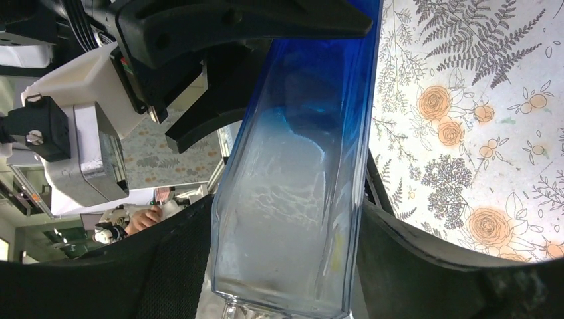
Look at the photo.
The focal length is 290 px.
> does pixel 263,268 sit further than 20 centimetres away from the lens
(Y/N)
N.
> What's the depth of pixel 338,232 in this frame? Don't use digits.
Twelve centimetres.
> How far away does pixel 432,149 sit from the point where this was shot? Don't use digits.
Thirty-four centimetres.
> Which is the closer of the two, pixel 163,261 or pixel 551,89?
Pixel 163,261.
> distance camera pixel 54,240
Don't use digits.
Four hundred forty centimetres.
